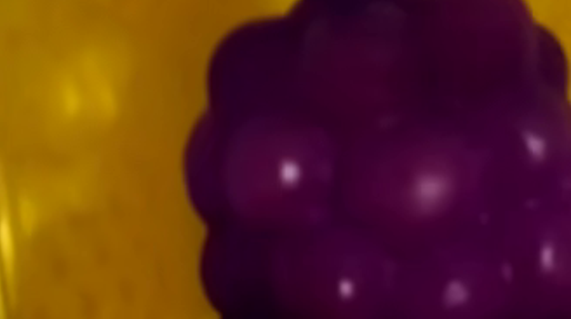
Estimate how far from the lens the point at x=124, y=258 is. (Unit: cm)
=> About 19.9 centimetres.
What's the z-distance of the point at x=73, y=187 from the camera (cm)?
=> Close to 18.1 centimetres.
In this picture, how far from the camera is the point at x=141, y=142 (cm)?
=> It's about 21.9 centimetres away.
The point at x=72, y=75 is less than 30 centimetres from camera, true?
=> Yes.
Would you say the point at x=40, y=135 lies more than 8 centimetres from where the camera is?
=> Yes.
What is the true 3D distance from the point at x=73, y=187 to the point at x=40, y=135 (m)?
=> 0.020 metres or so.
